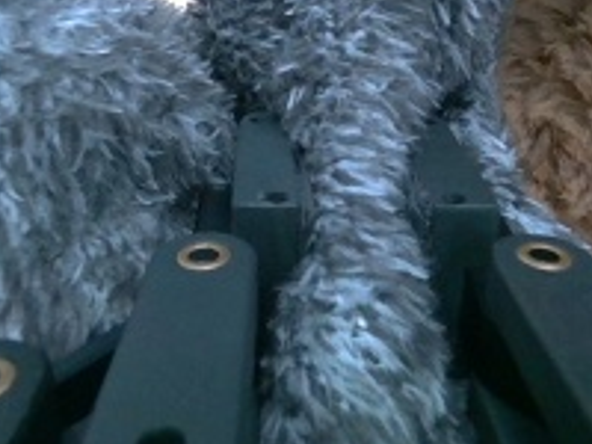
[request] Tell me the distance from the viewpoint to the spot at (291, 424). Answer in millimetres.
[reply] 74 mm
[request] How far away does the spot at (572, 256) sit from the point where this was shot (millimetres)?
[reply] 76 mm
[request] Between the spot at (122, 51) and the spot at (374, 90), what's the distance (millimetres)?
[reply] 38 mm
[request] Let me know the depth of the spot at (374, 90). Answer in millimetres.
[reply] 93 mm
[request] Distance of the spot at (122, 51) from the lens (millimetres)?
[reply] 95 mm
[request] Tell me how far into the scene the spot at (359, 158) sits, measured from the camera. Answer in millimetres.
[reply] 89 mm
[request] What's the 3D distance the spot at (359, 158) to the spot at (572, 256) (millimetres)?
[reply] 30 mm
